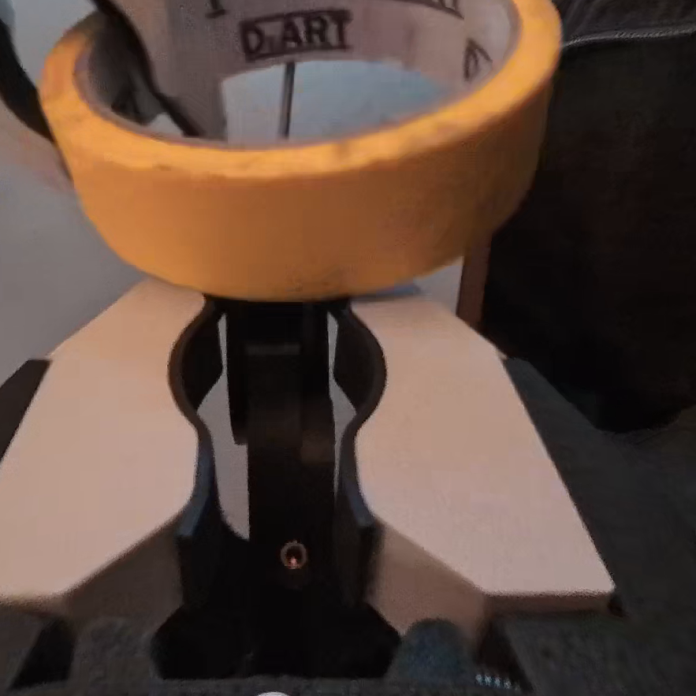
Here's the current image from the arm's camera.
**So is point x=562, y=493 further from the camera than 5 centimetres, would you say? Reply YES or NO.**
YES

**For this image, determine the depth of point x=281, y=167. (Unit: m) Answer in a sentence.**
The depth of point x=281, y=167 is 0.08 metres.

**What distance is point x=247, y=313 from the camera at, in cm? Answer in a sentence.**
Looking through the camera, point x=247, y=313 is about 12 centimetres away.

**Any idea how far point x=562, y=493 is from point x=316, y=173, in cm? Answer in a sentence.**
Point x=562, y=493 and point x=316, y=173 sit about 5 centimetres from each other.

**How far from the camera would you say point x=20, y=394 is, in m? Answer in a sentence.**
In camera coordinates, point x=20, y=394 has a depth of 0.08 metres.

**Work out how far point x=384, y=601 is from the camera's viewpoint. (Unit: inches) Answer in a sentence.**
The camera is separated from point x=384, y=601 by 3 inches.

